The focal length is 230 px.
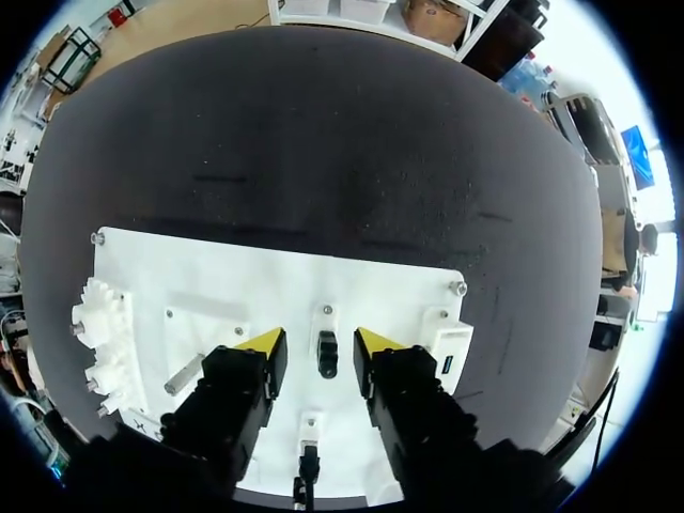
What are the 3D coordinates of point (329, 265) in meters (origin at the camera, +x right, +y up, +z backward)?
(0.000, -0.009, -0.129)

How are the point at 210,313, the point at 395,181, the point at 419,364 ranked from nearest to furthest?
the point at 419,364
the point at 210,313
the point at 395,181

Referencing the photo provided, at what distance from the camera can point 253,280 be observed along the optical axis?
0.412 feet

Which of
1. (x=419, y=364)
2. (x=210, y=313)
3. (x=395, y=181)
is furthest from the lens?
(x=395, y=181)

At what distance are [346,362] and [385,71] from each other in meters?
0.225

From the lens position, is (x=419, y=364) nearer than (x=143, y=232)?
Yes

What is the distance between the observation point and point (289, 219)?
136 millimetres

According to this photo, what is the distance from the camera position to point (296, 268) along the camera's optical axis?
128mm

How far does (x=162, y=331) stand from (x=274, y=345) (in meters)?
0.092

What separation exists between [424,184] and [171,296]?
0.616 ft

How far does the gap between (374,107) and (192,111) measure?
0.142 meters

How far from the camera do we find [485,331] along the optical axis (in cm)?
14.7

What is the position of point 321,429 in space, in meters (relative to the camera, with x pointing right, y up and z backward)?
(-0.006, -0.129, -0.125)

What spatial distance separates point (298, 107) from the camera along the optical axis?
0.449ft

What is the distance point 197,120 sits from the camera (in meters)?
0.130

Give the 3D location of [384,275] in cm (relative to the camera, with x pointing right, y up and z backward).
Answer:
(3.2, -1.5, -13.2)

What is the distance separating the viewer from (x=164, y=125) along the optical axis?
0.127 metres

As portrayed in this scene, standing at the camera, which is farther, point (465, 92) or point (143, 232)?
point (465, 92)

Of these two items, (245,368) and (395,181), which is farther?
(395,181)

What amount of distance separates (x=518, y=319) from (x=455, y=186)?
0.141 meters

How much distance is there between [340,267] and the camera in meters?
0.130

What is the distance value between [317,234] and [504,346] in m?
0.198

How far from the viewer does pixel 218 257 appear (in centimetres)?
12.4
